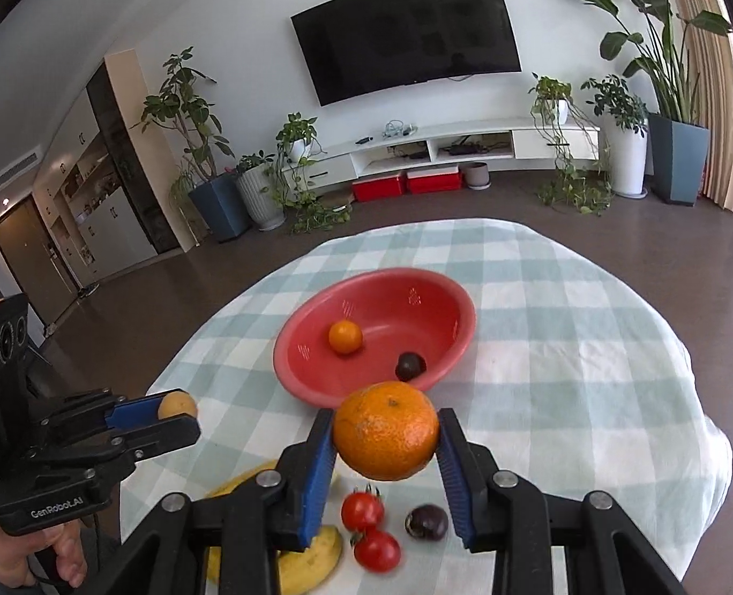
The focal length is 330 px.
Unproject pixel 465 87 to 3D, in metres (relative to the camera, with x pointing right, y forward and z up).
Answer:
(0.601, 1.716, 1.367)

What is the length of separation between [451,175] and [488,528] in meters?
2.10

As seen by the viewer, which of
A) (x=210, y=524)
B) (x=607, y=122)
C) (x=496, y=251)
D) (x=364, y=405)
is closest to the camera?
(x=210, y=524)

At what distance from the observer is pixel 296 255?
1.85 m

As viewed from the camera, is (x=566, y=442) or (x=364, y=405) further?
(x=566, y=442)

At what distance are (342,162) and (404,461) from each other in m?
2.09

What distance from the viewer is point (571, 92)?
1.40 metres

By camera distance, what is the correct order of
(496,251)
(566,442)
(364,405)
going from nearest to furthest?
(364,405) → (566,442) → (496,251)

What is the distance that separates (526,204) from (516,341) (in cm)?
159.8

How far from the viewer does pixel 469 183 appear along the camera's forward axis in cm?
192.7

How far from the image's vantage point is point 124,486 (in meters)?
0.28

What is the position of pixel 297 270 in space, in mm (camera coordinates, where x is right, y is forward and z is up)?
(-121, 566, 48)

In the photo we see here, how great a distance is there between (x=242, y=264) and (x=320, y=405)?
1.96m

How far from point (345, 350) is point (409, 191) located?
1953 mm

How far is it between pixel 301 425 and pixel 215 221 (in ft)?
8.21

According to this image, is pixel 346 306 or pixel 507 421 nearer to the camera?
pixel 507 421

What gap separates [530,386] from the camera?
25.5 cm

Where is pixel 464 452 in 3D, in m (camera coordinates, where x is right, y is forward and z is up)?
(0.027, 0.080, -0.042)

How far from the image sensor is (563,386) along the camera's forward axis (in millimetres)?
242

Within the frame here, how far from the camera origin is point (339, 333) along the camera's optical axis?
13.63 inches

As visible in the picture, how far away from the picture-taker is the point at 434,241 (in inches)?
20.29

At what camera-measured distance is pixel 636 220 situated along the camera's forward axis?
124.8 centimetres

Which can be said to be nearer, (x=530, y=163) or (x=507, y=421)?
(x=507, y=421)
